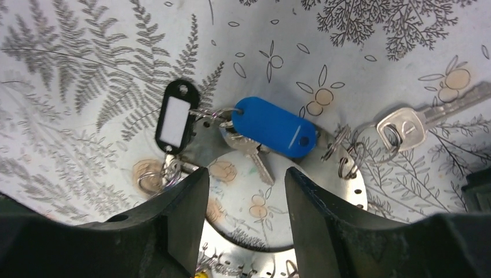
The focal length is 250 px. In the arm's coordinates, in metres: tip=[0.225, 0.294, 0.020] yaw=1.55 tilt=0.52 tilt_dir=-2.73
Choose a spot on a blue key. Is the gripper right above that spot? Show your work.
Blue key: at (264, 123)
Going straight down, the gripper lands at: (251, 161)
Gap right in the picture: about 0.010 m
Gap up in the picture: about 0.031 m
Picture right, in the arm's axes = (cos(yaw), sin(yaw)) = (cos(1.55), sin(1.55)) = (0.021, 1.000)
Picture up, in the arm's axes = (-sin(yaw), cos(yaw)) = (-1.000, 0.021)
Move = gap right * picture right + gap up * picture up = 0.010 * (0.021, 1.000) + 0.031 * (-1.000, 0.021) = (-0.031, 0.011) m
Goal = tip + move = (0.225, 0.294) + (-0.031, 0.011) = (0.194, 0.305) m
Length of the move = sqrt((-0.031)^2 + 0.011^2) = 0.033 m
Lined up (within 0.02 m)? 0.033 >= 0.02, so no
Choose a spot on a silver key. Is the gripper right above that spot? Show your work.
Silver key: at (411, 121)
Going straight down, the gripper lands at: (251, 161)
Gap right in the picture: about 0.085 m
Gap up in the picture: about 0.033 m
Picture right, in the arm's axes = (cos(yaw), sin(yaw)) = (cos(1.55), sin(1.55)) = (0.021, 1.000)
Picture up, in the arm's axes = (-sin(yaw), cos(yaw)) = (-1.000, 0.021)
Move = gap right * picture right + gap up * picture up = 0.085 * (0.021, 1.000) + 0.033 * (-1.000, 0.021) = (-0.031, 0.086) m
Goal = tip + move = (0.225, 0.294) + (-0.031, 0.086) = (0.194, 0.380) m
Length of the move = sqrt((-0.031)^2 + 0.086^2) = 0.091 m
Lined up (within 0.02 m)? 0.091 >= 0.02, so no
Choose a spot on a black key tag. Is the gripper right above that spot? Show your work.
Black key tag: at (181, 95)
Going straight down, the gripper lands at: (251, 161)
Gap right in the picture: about -0.043 m
Gap up in the picture: about 0.042 m
Picture right, in the arm's axes = (cos(yaw), sin(yaw)) = (cos(1.55), sin(1.55)) = (0.021, 1.000)
Picture up, in the arm's axes = (-sin(yaw), cos(yaw)) = (-1.000, 0.021)
Move = gap right * picture right + gap up * picture up = -0.043 * (0.021, 1.000) + 0.042 * (-1.000, 0.021) = (-0.043, -0.042) m
Goal = tip + move = (0.225, 0.294) + (-0.043, -0.042) = (0.182, 0.252) m
Length of the move = sqrt((-0.043)^2 + (-0.042)^2) = 0.060 m
Lined up (within 0.02 m)? 0.060 >= 0.02, so no
